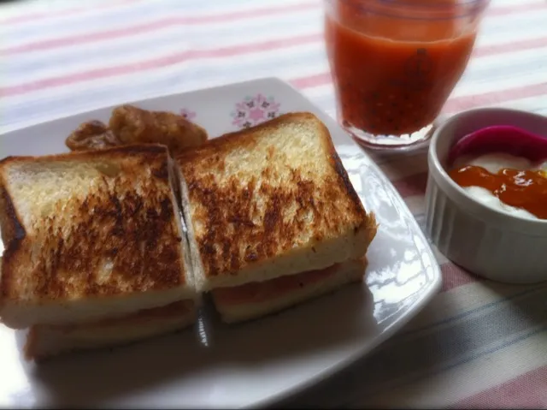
As the crow flies, the toasted sandwich half at pixel (272, 217) to the fried brown food piece at pixel (155, 128) is 109 millimetres.
In the real scene, pixel (73, 343) and pixel (285, 198) are separated by 146 millimetres, point to point.
Measured point to point, pixel (42, 279) and pixel (406, 183) are 249 millimetres apart.
Along the camera's viewing axis, the fried brown food piece at pixel (155, 128) is 519 millimetres out.
The distance between the lens and pixel (406, 183) is 546 millimetres.
The toasted sandwich half at pixel (272, 217) appears at a camera distance of 464 millimetres.
